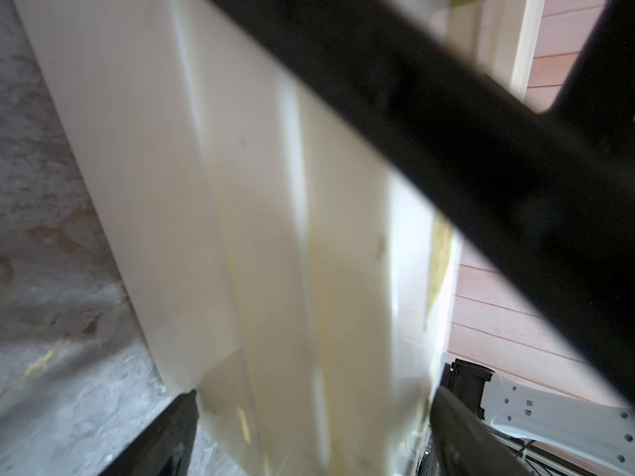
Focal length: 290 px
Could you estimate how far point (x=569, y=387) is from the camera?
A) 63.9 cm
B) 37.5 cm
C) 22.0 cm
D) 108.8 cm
A) 63.9 cm

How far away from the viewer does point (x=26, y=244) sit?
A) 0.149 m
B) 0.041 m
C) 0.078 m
C) 0.078 m

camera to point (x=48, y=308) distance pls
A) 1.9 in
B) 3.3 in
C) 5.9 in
B) 3.3 in

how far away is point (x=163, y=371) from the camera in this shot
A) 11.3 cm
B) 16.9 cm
A) 11.3 cm

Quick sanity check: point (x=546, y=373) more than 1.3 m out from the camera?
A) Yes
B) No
B) No

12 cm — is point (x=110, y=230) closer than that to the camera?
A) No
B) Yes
B) Yes

